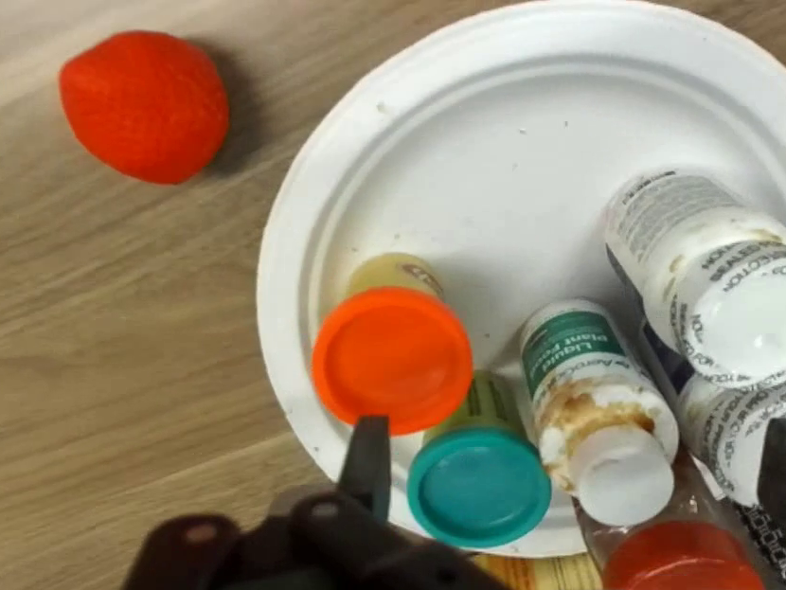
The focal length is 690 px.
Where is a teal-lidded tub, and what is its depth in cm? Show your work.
Pixel: (480, 488)
Opposite edges: (407, 495), (528, 441)
Span in pixels = √((528 − 407)² + (495 − 441)²) = 133 px
True span ≈ 4.5 cm
Distance from the camera = focal length × true span ÷ span in pixels = 690 × 4.5 ÷ 133 = 23.3 cm
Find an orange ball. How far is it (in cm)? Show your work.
Pixel: (145, 106)
Opposite edges: (82, 145), (219, 69)
Span in pixels = √((219 − 82)² + (145 − 69)²) = 157 px
True span ≈ 4.5 cm
Distance from the camera = focal length × true span ÷ span in pixels = 690 × 4.5 ÷ 157 = 19.8 cm
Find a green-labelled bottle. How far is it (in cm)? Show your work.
Pixel: (586, 380)
Opposite edges: (540, 451), (650, 379)
Span in pixels = √((650 − 540)² + (451 − 379)²) = 131 px
True span ≈ 4.0 cm
Distance from the camera = focal length × true span ÷ span in pixels = 690 × 4.0 ÷ 131 = 21.1 cm
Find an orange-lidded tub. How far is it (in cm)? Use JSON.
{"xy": [392, 361], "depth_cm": 21.7}
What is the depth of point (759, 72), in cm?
21.3
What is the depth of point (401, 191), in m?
0.244
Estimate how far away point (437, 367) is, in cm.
21.8
